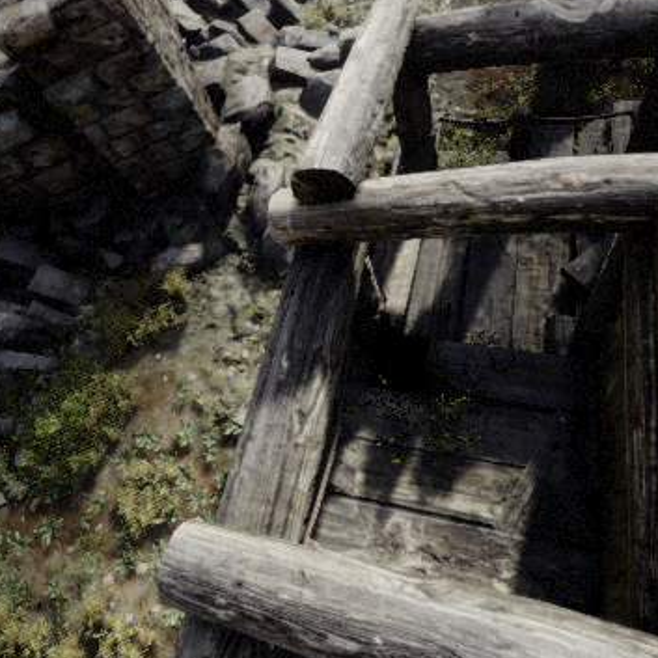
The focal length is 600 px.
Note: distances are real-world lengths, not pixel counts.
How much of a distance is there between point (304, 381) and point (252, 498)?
2.45ft

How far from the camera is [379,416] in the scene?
19.7 ft

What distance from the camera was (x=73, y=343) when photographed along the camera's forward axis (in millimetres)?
7408

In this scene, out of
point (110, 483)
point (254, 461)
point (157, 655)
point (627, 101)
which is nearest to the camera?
point (254, 461)

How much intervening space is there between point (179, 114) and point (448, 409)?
4.41 m

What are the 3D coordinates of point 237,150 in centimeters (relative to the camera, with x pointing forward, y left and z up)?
(731, 118, 231)

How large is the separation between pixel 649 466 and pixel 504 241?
161 inches

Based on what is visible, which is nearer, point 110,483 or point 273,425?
point 273,425

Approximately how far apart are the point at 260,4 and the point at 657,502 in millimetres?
9485

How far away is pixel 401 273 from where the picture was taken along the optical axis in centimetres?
647

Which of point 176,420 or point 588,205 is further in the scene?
point 176,420

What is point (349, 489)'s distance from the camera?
5.80 metres

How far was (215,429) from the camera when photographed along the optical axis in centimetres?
641

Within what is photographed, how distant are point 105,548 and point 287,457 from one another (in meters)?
3.38

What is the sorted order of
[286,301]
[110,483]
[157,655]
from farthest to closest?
[110,483] → [157,655] → [286,301]

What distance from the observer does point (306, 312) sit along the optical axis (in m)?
4.02

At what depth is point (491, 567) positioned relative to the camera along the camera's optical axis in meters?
5.21

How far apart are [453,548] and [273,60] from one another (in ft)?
21.5

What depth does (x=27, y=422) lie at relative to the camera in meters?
6.85

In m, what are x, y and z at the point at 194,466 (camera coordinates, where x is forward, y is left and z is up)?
(6.39, 1.41, -1.36)

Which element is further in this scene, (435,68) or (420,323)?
(420,323)

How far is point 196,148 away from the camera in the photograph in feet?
23.6

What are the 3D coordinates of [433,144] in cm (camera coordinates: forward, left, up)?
(668, -119, 214)
